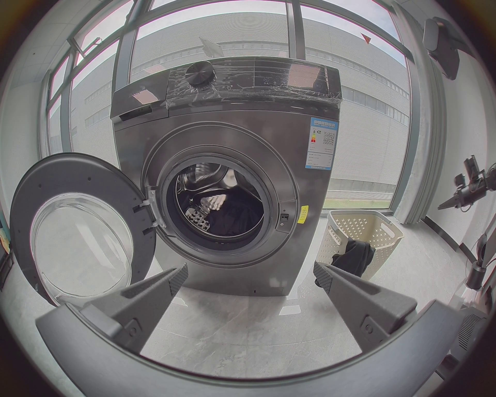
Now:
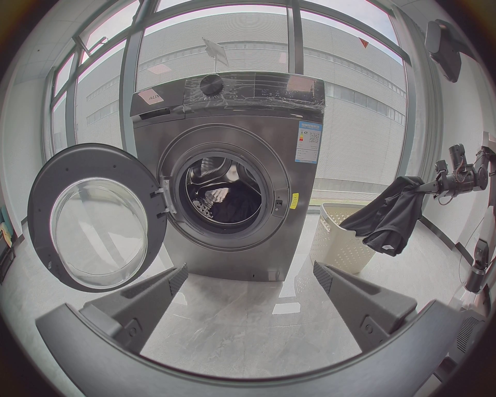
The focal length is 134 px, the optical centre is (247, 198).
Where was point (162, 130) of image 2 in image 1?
[144, 133]
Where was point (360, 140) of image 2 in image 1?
[365, 140]
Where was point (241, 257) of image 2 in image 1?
[241, 273]
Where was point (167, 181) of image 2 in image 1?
[153, 192]
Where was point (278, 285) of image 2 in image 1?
[281, 300]
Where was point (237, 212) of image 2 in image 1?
[236, 223]
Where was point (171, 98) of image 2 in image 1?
[154, 93]
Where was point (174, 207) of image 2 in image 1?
[163, 220]
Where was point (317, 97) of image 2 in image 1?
[332, 88]
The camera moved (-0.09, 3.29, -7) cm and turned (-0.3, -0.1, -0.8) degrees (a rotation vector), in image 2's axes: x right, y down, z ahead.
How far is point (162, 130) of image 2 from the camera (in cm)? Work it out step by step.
Same point in image 1: (144, 133)
Lens distortion: too large to triangulate
Estimated depth ≈ 33.3 cm
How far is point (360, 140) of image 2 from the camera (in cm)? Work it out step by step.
Same point in image 1: (365, 140)
Lens distortion: too large to triangulate
Estimated depth ≈ 97.7 cm
